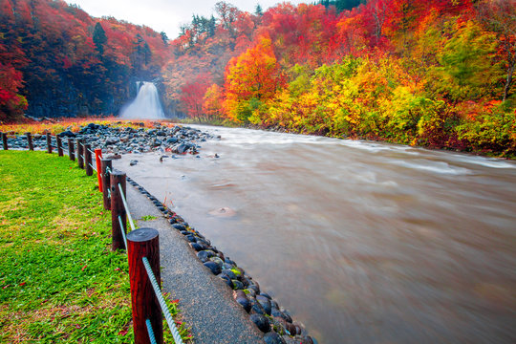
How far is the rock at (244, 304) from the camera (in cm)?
231.5
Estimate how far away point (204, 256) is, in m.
3.127
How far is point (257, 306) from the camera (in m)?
2.382
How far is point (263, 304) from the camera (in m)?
2.529
